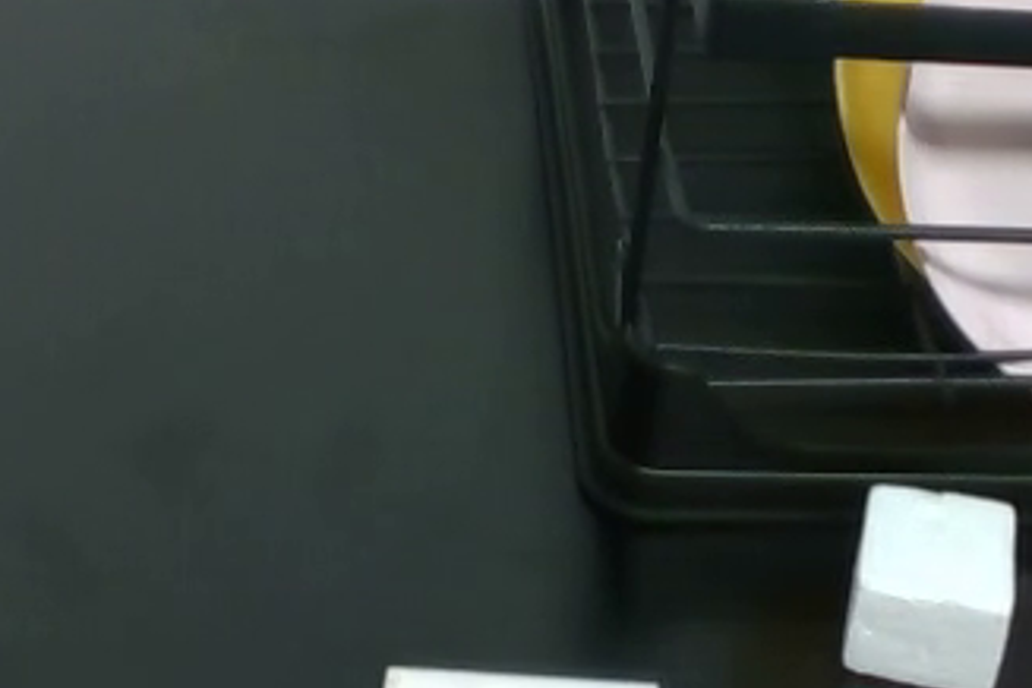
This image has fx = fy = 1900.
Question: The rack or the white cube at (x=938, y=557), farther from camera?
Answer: The rack is further away.

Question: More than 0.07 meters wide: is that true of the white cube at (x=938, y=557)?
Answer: No

